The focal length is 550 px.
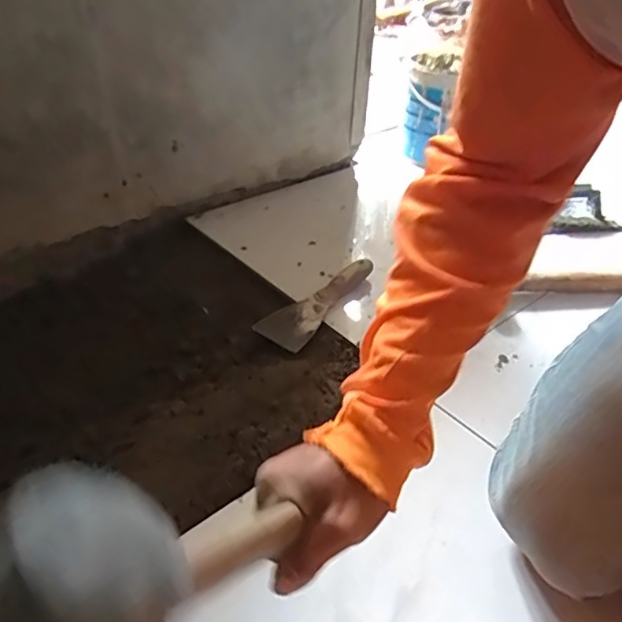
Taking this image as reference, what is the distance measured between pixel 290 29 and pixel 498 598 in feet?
2.749

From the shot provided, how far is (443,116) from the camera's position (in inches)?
43.47

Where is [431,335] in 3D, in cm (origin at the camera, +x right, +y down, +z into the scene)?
(7.7, 1.5, 35.1)

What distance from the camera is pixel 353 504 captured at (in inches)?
12.50

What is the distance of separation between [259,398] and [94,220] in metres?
0.420

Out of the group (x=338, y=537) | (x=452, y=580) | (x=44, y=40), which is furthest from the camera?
(x=44, y=40)

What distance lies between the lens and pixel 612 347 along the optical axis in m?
0.426

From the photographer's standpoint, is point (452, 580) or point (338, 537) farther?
point (452, 580)

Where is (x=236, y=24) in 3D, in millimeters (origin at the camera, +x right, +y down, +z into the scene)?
(-111, -430, 821)

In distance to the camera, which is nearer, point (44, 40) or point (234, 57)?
point (44, 40)

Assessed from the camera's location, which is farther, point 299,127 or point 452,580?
point 299,127

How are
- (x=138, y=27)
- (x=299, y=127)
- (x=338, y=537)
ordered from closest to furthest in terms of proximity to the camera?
(x=338, y=537)
(x=138, y=27)
(x=299, y=127)

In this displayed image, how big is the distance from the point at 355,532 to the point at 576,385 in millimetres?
224

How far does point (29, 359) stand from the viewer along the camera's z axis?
2.337ft

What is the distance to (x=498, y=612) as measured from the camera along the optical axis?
43.5 centimetres

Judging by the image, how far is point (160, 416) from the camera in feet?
1.923

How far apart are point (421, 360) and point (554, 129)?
160 millimetres

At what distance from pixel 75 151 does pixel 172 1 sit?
0.796 ft

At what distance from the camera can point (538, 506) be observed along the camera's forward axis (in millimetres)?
405

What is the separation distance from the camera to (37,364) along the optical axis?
2.313ft

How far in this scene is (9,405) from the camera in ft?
2.114

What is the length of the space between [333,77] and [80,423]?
0.749m

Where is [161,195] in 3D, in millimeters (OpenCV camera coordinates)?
(-238, -183, 872)
